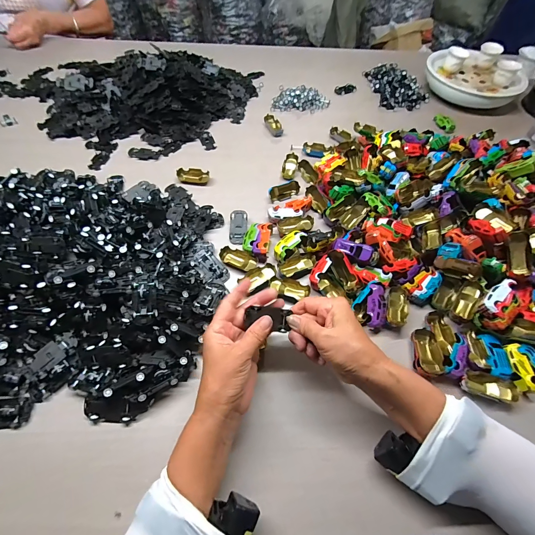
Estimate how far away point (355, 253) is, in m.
0.448
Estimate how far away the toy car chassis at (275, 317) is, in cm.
35.8
